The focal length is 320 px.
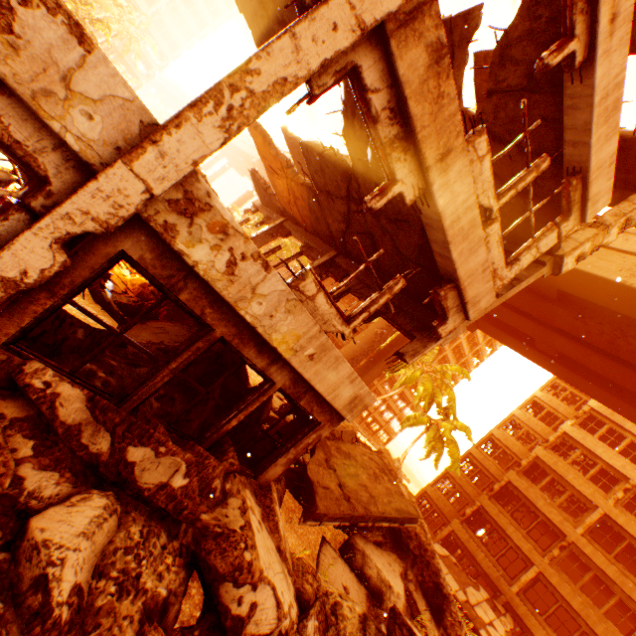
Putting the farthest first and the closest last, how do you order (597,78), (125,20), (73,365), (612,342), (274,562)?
(125,20) > (612,342) > (597,78) > (274,562) > (73,365)

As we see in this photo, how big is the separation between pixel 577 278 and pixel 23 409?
20.4 metres

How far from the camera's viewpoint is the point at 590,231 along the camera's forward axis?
7211mm

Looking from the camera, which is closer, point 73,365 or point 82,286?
point 82,286

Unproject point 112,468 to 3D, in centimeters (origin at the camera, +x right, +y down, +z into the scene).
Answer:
(-214, 157, 331)

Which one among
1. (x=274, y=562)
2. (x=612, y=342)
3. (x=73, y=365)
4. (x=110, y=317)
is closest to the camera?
(x=73, y=365)

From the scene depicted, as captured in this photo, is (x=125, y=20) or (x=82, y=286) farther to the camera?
(x=125, y=20)

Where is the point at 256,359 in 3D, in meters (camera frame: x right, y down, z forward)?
(-0.87, 0.59, 4.52)

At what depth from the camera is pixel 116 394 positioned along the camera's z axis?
13.4 ft

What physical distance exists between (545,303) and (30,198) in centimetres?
2290

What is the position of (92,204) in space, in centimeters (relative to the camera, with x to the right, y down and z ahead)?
(-194, -98, 275)

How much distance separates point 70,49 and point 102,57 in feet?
0.66

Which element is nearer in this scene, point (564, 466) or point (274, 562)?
point (274, 562)

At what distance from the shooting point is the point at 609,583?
2002 cm

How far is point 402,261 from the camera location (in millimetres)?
6996

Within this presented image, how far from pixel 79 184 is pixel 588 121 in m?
6.98

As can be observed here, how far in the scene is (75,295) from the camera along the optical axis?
10.7ft

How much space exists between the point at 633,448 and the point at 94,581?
36337mm

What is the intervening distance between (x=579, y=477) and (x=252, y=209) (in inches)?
1181

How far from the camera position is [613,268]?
14.5 meters

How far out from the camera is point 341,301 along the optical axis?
151ft

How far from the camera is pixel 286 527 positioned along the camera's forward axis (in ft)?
21.8

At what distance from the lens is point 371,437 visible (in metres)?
51.1
